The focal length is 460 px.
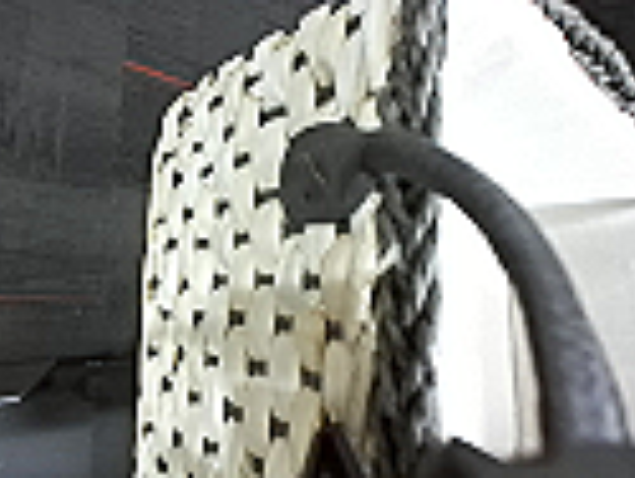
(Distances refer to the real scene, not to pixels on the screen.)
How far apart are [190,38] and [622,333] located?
905 millimetres

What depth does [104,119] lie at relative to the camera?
0.814m

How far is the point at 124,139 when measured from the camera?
0.838m

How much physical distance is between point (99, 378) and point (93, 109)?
48.4 centimetres

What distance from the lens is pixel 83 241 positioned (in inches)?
30.66

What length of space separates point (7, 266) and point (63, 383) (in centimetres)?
27.4

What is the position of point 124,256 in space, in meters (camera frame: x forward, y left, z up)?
(0.828, 0.359, -0.033)

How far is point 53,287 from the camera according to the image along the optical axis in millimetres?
740

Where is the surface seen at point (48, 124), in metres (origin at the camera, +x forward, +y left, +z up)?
(0.746, 0.453, 0.193)

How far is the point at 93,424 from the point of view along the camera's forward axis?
541mm

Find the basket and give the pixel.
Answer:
(241, 292)

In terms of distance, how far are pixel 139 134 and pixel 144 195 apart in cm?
11.7

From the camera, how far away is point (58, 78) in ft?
2.499

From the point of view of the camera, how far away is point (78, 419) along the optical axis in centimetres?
51.1

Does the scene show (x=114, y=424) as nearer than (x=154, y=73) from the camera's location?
Yes

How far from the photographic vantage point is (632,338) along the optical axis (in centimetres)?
46.9

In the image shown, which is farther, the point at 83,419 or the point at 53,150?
the point at 53,150
